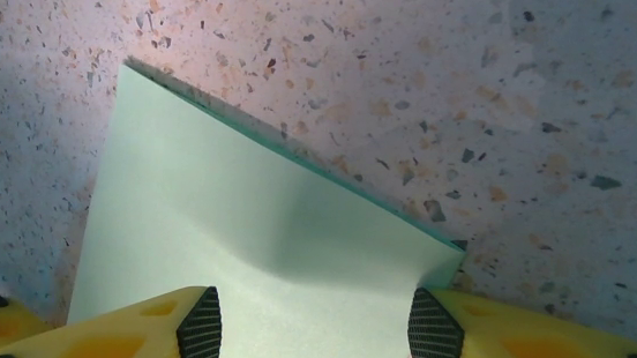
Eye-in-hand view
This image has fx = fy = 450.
where's the paper @ (316, 269) from the tool tip, lateral vertical and depth
(Unit: centimetres)
Left by 0.0 centimetres, up by 0.0 centimetres, forward by 1.1 centimetres.

